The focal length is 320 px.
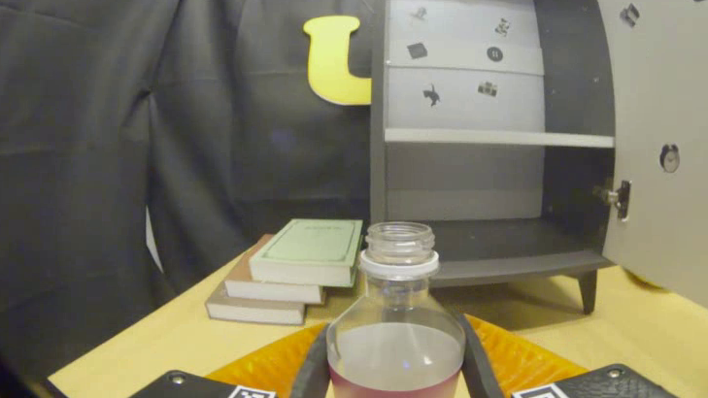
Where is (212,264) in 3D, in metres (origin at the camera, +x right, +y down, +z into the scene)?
(-0.483, 0.258, 0.957)

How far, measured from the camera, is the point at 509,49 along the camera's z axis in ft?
1.978

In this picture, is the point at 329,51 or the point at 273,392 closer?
the point at 273,392

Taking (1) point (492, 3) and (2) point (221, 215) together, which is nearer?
(1) point (492, 3)

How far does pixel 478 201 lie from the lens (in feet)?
2.245

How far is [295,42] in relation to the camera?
86.1 centimetres

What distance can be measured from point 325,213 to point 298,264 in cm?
41.2

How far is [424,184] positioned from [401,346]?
0.615 m

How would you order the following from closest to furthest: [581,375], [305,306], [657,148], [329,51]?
[581,375]
[657,148]
[305,306]
[329,51]

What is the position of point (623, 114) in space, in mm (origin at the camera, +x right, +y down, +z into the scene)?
(404, -137, 321)

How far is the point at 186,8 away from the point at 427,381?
1.386 m

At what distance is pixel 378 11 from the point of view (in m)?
0.347

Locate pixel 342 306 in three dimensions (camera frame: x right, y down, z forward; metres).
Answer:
(-0.028, 0.241, 0.582)

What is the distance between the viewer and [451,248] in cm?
51.8

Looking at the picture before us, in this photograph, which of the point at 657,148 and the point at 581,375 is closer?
the point at 581,375

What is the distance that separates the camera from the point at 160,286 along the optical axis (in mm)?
902

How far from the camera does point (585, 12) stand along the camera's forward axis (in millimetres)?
355

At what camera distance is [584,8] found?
35.2 cm

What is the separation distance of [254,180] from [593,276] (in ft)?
2.983

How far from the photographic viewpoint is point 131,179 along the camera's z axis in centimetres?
80.8

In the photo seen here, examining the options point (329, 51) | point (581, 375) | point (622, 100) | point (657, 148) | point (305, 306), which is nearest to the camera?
point (581, 375)

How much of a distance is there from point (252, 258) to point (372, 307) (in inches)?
18.26

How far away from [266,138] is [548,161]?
0.778 metres
